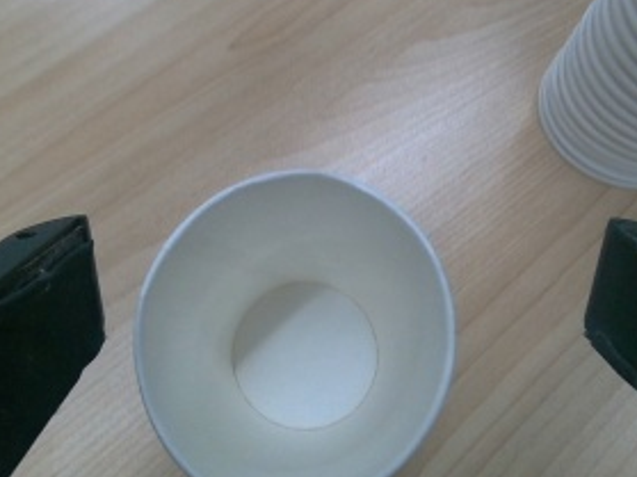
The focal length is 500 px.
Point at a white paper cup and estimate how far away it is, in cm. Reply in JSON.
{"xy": [293, 322], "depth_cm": 19.0}
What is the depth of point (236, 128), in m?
0.216
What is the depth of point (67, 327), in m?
0.081
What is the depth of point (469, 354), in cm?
18.4
